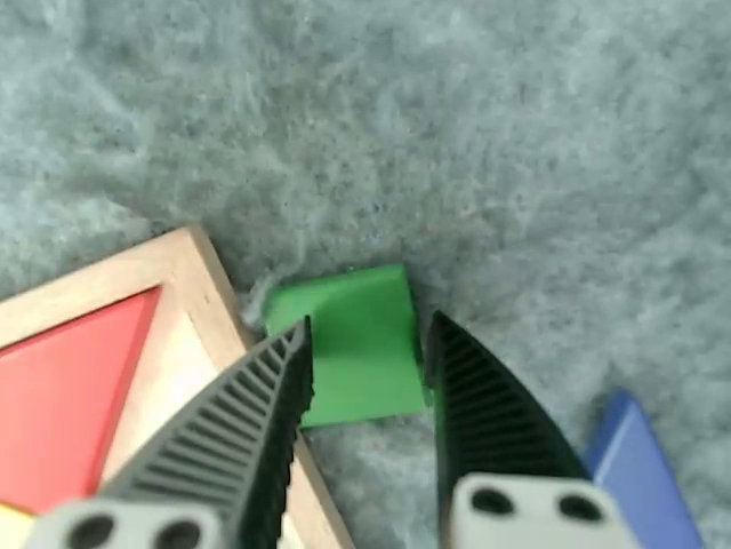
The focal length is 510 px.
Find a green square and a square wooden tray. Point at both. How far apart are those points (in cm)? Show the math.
Green square: at (348, 343), depth ≈ 12.1 cm
Square wooden tray: at (213, 286), depth ≈ 11.6 cm
Offset across the image ≈ 3.3 cm
Depth offset = 12.1 - 11.6 = 0.5 cm
Total distance = √(offset across the image² + depth offset²) = √(3.3² + 0.5²) = 3.3 cm
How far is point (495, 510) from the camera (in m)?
0.073
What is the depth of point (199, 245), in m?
0.115
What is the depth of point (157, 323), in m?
0.124
